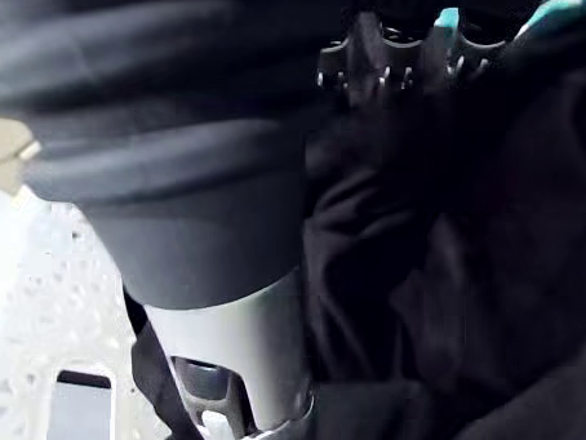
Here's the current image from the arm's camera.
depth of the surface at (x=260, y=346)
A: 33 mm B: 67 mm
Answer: B
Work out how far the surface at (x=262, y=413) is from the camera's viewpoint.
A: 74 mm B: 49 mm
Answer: A
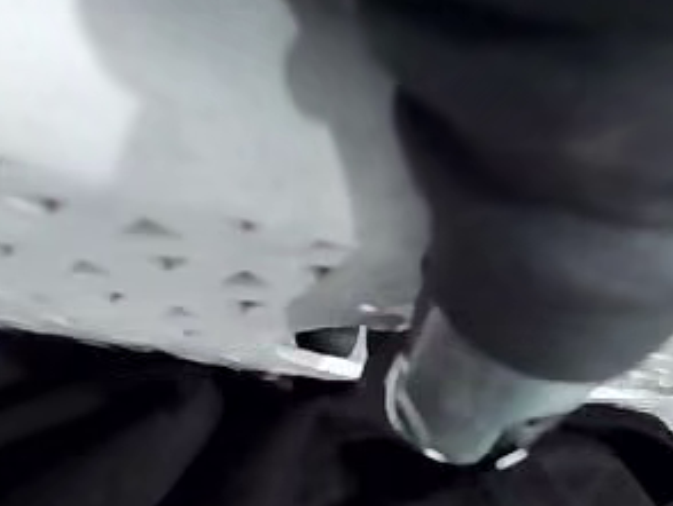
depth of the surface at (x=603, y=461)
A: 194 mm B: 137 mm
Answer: A
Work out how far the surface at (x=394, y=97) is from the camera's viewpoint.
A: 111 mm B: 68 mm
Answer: B
